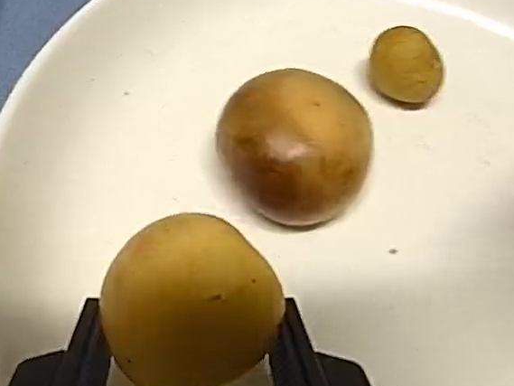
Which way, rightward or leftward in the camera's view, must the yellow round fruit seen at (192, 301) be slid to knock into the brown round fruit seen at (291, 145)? rightward
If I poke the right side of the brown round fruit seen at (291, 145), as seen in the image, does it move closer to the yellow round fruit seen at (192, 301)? yes
